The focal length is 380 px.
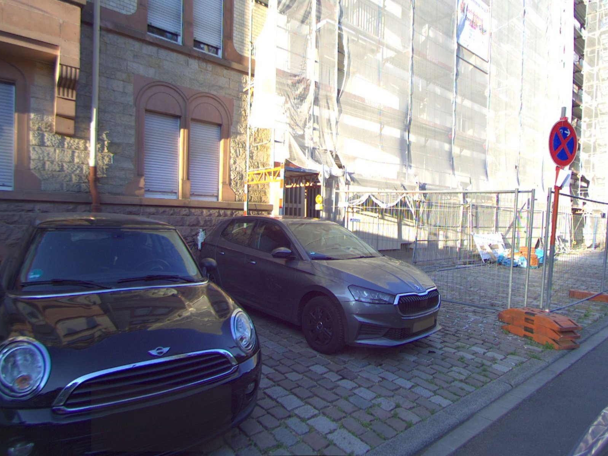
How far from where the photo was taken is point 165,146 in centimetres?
851

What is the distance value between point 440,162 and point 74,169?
12562mm

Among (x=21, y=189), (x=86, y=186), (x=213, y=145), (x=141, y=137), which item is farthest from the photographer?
(x=213, y=145)

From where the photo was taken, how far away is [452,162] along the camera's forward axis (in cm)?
1551

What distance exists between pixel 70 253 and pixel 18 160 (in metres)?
4.25

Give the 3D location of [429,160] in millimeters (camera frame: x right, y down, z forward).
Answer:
(4866, -2519, 14438)

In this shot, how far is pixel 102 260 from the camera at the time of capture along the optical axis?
14.8ft

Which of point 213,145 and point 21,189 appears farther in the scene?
point 213,145

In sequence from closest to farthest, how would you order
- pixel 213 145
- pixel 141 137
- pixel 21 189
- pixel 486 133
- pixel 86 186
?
pixel 21 189 → pixel 86 186 → pixel 141 137 → pixel 213 145 → pixel 486 133

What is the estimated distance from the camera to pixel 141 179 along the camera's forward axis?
317 inches

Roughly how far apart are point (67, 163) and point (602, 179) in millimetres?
26024

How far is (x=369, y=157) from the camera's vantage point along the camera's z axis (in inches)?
390

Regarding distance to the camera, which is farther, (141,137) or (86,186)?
(141,137)

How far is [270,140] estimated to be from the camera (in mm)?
10019

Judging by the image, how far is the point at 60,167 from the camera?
712 cm

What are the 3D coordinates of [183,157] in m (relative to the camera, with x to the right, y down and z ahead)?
(-2.73, -1.55, 8.60)

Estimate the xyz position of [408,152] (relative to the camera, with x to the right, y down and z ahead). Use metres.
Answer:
(3.15, -2.19, 11.26)

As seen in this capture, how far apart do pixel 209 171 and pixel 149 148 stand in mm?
1442

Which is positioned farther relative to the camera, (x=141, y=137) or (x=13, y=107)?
(x=141, y=137)

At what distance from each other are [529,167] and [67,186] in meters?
17.7

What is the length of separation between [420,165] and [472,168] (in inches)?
154

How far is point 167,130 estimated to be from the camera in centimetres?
855

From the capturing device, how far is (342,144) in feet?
37.7
